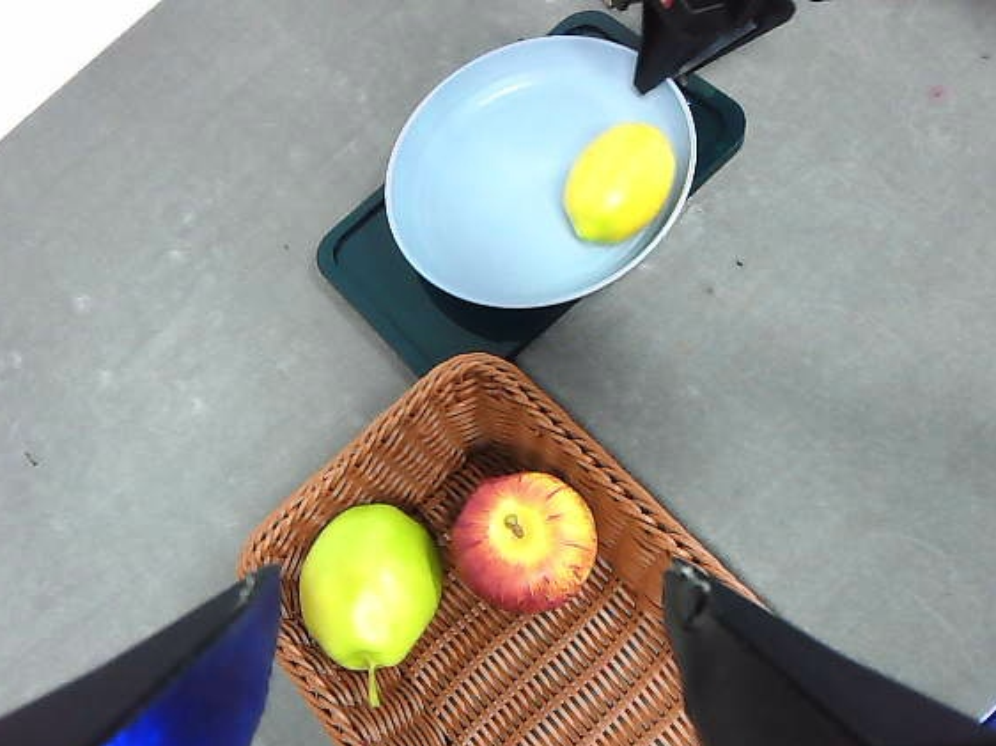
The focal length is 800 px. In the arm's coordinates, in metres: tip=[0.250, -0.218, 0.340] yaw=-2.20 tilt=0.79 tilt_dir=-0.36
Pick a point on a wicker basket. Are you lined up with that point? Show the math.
Wicker basket: at (603, 745)
Going straight down, the gripper lands at: (638, 706)
Offset right in the picture ~ -0.020 m
Offset up in the picture ~ -0.018 m
Picture right, in the arm's axes = (cos(yaw), sin(yaw)) = (cos(-2.20), sin(-2.20)) = (-0.589, -0.808)
Picture up, in the arm's axes = (-sin(yaw), cos(yaw)) = (0.808, -0.589)
Move = offset right * picture right + offset up * picture up = -0.020 * (-0.589, -0.808) + (-0.018) * (0.808, -0.589) = (-0.003, 0.027) m
Goal = tip + move = (0.250, -0.218) + (-0.003, 0.027) = (0.247, -0.191) m
Distance to move = sqrt((-0.003)**2 + 0.027**2) = 0.027 m
Lined up (within 0.02 m)? 0.027 >= 0.02, so no
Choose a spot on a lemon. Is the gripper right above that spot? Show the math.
Lemon: at (621, 181)
Going straight down, the gripper lands at: (638, 706)
Offset right in the picture ~ 0.018 m (measured parallel to the ground, though from here the point appears left of the landing spot)
Offset up in the picture ~ 0.296 m
Picture right, in the arm's axes = (cos(yaw), sin(yaw)) = (cos(-2.20), sin(-2.20)) = (-0.589, -0.808)
Picture up, in the arm's axes = (-sin(yaw), cos(yaw)) = (0.808, -0.589)
Move = offset right * picture right + offset up * picture up = 0.018 * (-0.589, -0.808) + 0.296 * (0.808, -0.589) = (0.229, -0.189) m
Goal = tip + move = (0.250, -0.218) + (0.229, -0.189) = (0.479, -0.407) m
Distance to move = sqrt(0.229**2 + (-0.189)**2) = 0.297 m
Lined up (within 0.02 m)? 0.297 >= 0.02, so no
